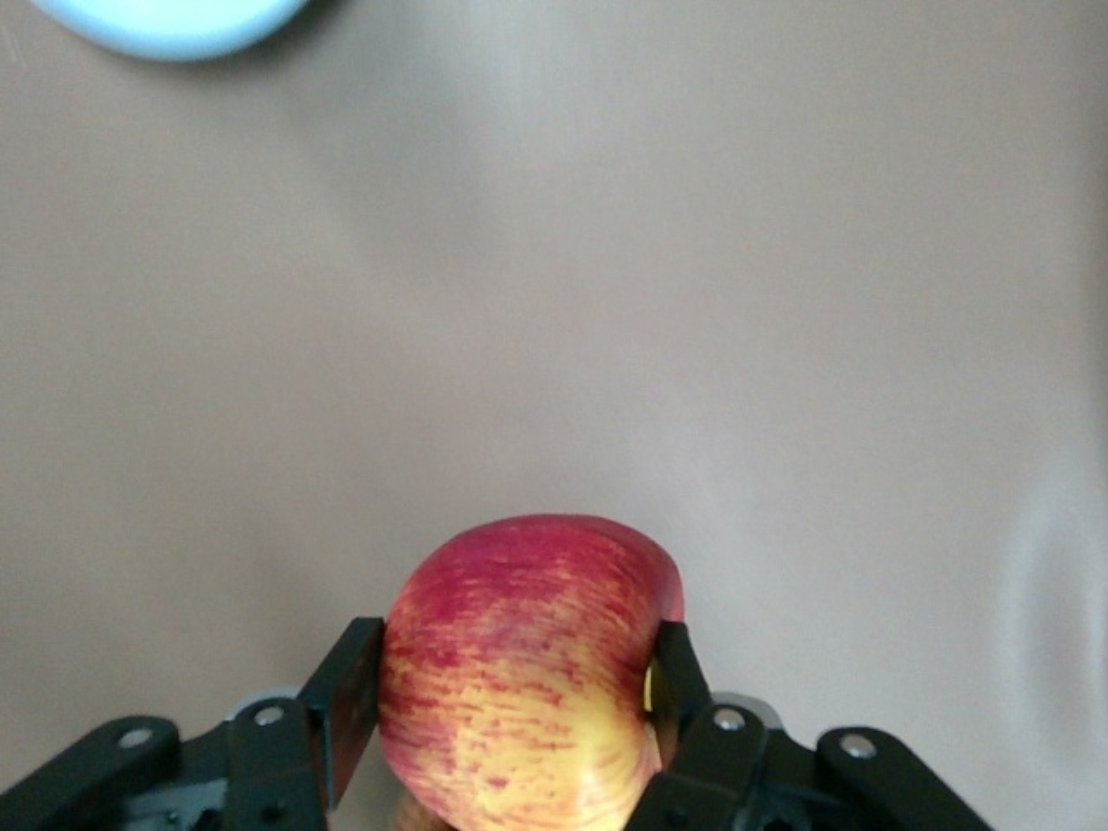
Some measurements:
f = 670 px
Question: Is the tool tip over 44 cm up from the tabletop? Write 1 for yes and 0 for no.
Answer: 0

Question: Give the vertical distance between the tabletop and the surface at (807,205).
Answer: 0 cm

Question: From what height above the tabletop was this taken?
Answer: 40 cm

